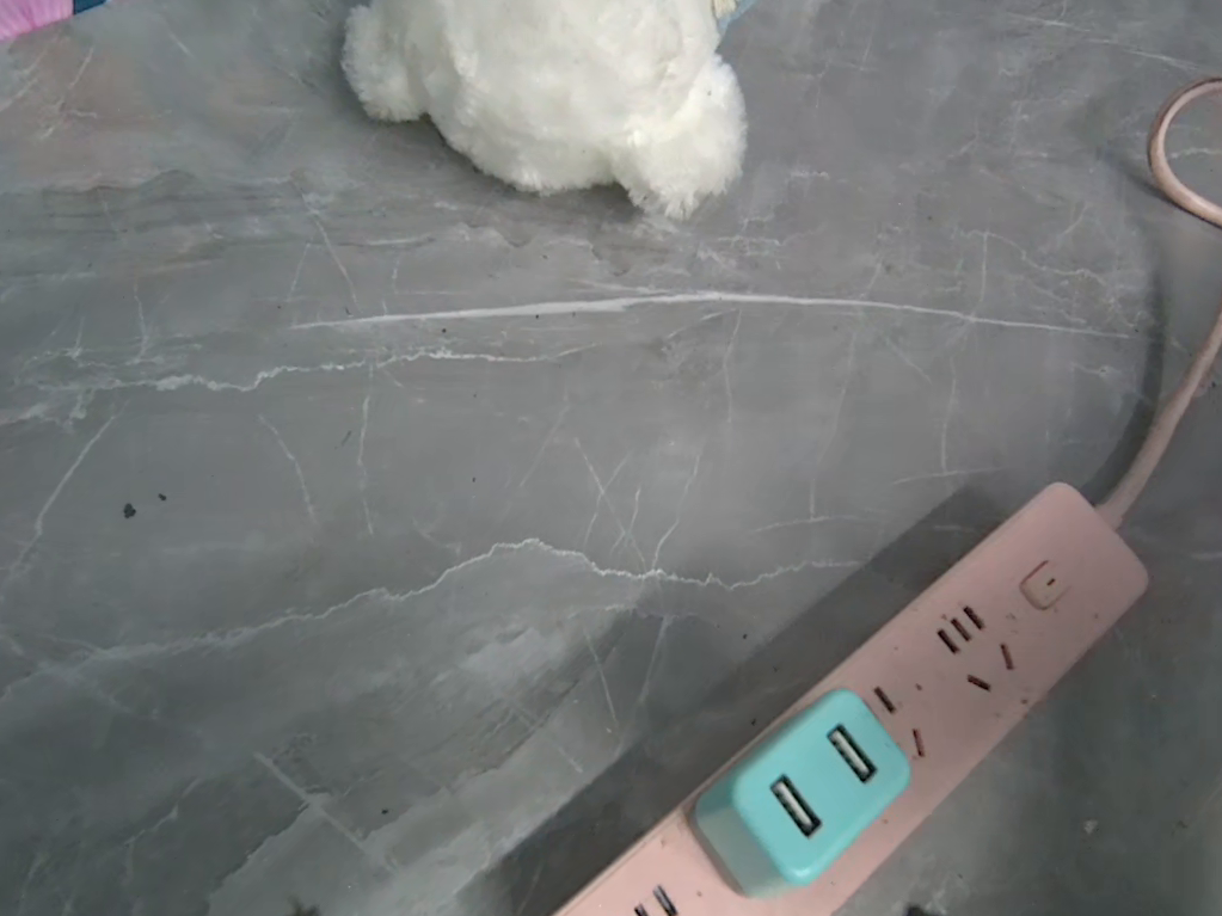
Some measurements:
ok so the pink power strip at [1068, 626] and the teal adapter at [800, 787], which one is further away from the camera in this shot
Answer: pink power strip
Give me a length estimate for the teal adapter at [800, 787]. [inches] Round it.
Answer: 2
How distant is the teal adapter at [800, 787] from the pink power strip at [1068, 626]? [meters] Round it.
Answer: 0.13
